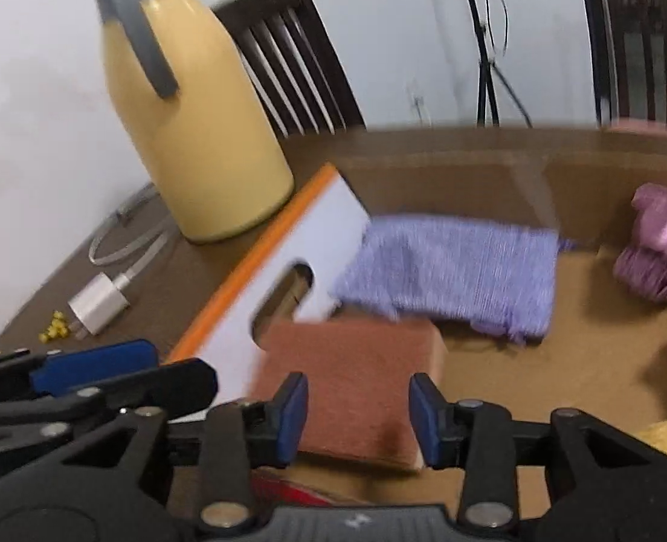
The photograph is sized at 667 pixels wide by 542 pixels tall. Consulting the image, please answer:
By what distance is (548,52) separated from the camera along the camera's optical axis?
142.2cm

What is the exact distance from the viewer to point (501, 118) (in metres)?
1.612

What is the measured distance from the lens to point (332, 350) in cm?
24.3

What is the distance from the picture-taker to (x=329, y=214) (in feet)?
1.041

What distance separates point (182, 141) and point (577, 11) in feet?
5.175

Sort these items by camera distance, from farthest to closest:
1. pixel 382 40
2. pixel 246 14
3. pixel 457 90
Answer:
pixel 457 90
pixel 382 40
pixel 246 14

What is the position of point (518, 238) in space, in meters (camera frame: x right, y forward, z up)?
(0.119, 0.273, 0.021)

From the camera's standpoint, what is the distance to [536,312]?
234 millimetres

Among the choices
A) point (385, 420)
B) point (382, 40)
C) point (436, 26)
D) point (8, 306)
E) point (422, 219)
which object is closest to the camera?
point (385, 420)

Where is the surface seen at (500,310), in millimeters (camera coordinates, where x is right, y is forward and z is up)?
(93, 240, -22)

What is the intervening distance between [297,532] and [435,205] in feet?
0.922

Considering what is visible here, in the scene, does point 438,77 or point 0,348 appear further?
point 438,77

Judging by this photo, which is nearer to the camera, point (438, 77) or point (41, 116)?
point (41, 116)

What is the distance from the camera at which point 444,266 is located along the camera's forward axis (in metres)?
0.263

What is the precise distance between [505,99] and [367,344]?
64.33 inches

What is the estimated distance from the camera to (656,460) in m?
0.058

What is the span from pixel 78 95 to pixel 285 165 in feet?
1.288

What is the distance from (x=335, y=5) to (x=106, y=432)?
1234 mm

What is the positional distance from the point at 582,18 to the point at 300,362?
1687mm

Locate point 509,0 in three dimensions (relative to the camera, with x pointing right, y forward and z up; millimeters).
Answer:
(634, 1349, 1005)

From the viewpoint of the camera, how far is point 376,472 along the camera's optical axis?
20.9cm

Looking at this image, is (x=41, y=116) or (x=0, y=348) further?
(x=41, y=116)

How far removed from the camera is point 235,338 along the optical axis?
248mm
